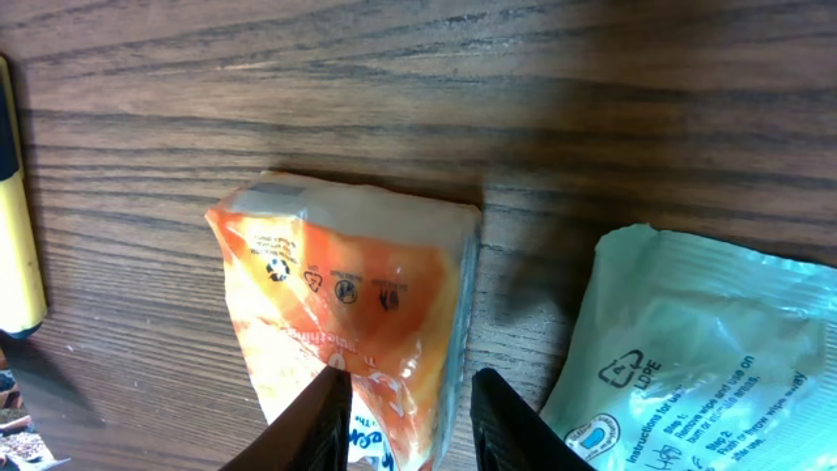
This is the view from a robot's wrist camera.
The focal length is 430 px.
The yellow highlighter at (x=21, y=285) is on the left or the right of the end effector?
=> left
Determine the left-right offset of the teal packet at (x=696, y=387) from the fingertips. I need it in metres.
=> right: 0.051
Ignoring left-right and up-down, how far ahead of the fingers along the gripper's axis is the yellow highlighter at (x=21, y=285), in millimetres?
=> 53
